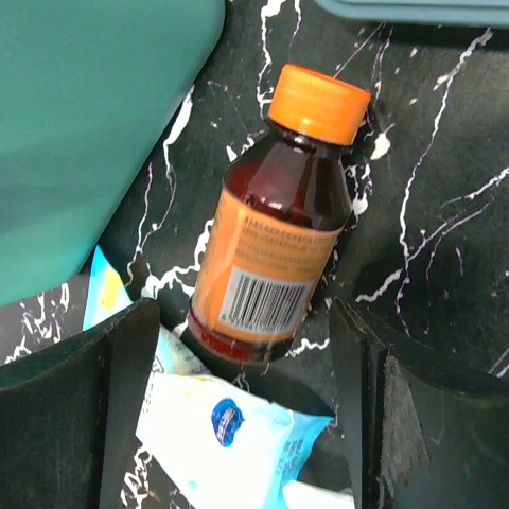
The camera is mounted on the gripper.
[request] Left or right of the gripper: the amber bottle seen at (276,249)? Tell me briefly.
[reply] To reach the amber bottle seen at (276,249), the hand has to go right.
